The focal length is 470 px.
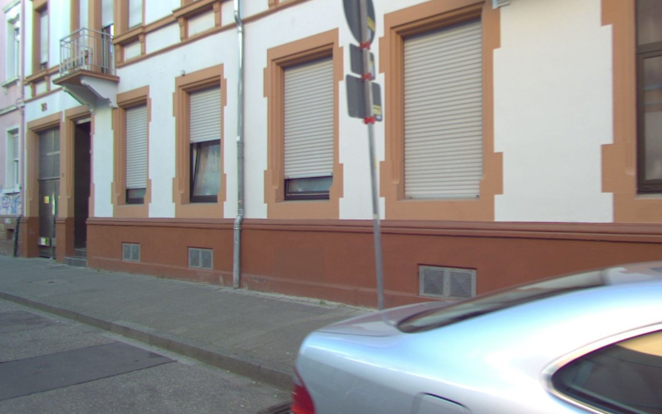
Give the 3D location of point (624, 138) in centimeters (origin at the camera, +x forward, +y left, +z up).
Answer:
(456, -297, 67)

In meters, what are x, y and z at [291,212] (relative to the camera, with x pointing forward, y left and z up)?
(7.64, 0.62, -0.08)

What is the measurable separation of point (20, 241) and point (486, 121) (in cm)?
1491

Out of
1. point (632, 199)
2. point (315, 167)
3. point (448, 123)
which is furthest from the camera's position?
point (315, 167)

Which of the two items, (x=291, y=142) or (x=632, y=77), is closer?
(x=632, y=77)

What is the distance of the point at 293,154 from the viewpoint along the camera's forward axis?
25.9ft

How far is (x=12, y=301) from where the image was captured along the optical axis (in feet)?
29.0

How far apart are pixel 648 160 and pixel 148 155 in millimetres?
9248

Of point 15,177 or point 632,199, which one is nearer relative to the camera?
point 632,199

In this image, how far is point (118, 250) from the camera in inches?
441

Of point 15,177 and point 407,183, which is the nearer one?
point 407,183

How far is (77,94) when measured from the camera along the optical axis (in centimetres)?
1176

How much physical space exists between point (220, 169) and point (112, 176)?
11.2ft

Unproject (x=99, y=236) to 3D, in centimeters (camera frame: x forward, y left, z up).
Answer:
(1180, 554, -68)

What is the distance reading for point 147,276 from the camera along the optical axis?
10241 mm

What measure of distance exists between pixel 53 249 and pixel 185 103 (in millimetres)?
7580

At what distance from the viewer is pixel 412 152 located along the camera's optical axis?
21.0 feet

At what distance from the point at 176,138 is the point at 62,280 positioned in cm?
382

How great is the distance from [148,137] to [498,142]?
7.79 metres

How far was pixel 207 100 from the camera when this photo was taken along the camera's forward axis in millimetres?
9449

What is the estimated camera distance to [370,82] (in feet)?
12.5

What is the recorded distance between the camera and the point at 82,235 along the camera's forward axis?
1344cm

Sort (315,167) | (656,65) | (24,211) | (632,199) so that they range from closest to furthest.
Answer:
1. (632,199)
2. (656,65)
3. (315,167)
4. (24,211)
